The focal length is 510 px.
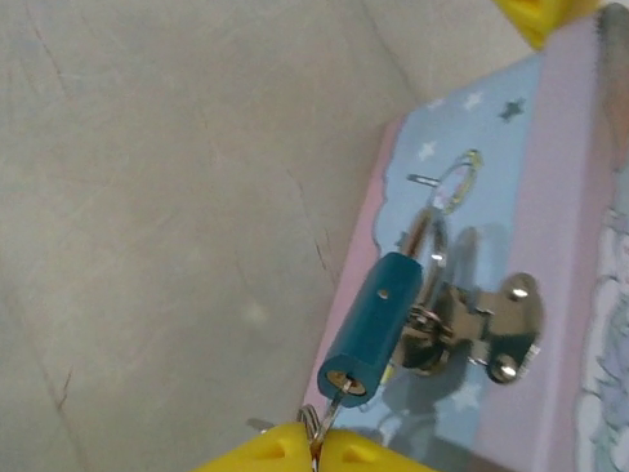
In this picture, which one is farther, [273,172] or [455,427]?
[273,172]

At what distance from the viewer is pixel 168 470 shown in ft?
0.39

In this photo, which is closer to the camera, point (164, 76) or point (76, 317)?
point (76, 317)

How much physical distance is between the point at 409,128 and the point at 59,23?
0.333ft

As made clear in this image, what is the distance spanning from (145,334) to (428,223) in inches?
2.88

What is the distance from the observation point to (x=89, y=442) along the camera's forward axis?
10.9 cm

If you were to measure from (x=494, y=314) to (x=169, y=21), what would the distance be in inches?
4.32

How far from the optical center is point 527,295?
96 mm

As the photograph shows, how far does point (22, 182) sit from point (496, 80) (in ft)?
0.39

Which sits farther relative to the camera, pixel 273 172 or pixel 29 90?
pixel 273 172

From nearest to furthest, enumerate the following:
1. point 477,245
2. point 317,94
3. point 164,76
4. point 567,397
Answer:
point 567,397
point 477,245
point 164,76
point 317,94

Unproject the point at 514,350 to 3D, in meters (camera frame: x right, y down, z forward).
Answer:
(0.037, 0.021, 0.093)

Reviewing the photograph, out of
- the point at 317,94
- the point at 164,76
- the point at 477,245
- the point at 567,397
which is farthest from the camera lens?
the point at 317,94

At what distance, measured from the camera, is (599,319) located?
96 mm

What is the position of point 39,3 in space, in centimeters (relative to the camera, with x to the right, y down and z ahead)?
(-6.3, -5.3, 11.8)

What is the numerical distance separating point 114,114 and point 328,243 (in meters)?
0.07

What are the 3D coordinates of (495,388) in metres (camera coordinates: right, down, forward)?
(0.034, 0.028, 0.092)

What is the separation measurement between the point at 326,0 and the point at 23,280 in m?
0.13

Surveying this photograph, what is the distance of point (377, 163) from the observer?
0.17 metres

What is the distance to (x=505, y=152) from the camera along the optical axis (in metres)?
0.12

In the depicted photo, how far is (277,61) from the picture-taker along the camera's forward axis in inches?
6.12

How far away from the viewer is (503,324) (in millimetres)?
96

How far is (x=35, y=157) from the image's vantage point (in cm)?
11.2
